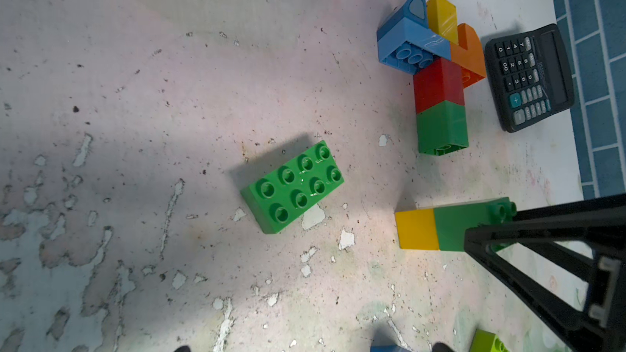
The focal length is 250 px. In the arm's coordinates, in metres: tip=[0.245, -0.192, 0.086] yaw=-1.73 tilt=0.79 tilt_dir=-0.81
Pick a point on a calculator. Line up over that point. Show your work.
Calculator: pixel (526, 77)
Going straight down, the gripper lands at: (248, 305)
Offset right in the image: about 0.375 m
Offset up in the image: about 0.246 m
Image right, in the arm's axes = (cos(yaw), sin(yaw)) = (cos(-1.73), sin(-1.73)) = (-0.159, -0.987)
Image up, in the arm's axes = (-sin(yaw), cos(yaw)) = (0.987, -0.159)
Move = offset right * image right + offset up * image up = 0.375 * (-0.159, -0.987) + 0.246 * (0.987, -0.159) = (0.183, -0.409) m
Target = tip + move = (0.245, -0.192) + (0.183, -0.409) = (0.428, -0.601) m
Length of the move = sqrt(0.183^2 + (-0.409)^2) = 0.448 m
Lined up before moving (within 0.02 m)? 0.448 >= 0.02, so no
